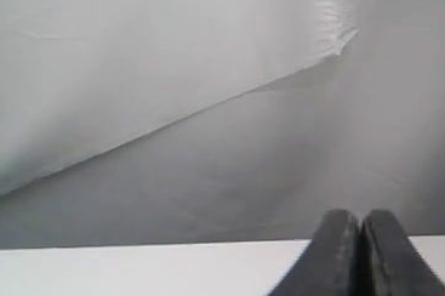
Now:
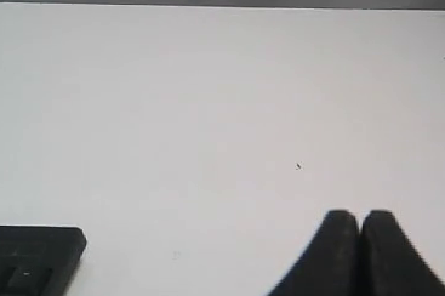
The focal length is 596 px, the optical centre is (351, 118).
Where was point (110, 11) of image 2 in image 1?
[132, 258]
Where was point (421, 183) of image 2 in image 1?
out of view
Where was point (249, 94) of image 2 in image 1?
out of view
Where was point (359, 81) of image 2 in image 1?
out of view
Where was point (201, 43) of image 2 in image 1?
[213, 291]
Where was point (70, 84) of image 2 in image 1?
out of view
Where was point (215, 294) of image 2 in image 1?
out of view
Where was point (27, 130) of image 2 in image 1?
out of view
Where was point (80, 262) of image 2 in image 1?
out of view
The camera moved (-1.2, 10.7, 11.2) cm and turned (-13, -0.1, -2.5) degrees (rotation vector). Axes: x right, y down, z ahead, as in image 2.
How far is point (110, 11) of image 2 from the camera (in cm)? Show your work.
In image 1: (132, 258)
Lens distortion: small
Without the rotation = (132, 258) rotated by (13, 0.1, 2.5) degrees = (136, 111)
Parallax in y = 111 − 11 = 100 px
Pixels from centre = 111 − 118 = -7 px
Depth = (focal length × move down − pixels from centre × move ahead) ÷ parallax = (596 × 10.7 − (-7) × 11.2) ÷ 100 = (6377.2 − (-78.4)) ÷ 100 = 6455.6 ÷ 100 = 64.6 cm
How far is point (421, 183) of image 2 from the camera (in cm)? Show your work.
In image 1: out of view, so can't triangulate
Estimated depth ≈ 42.1 cm
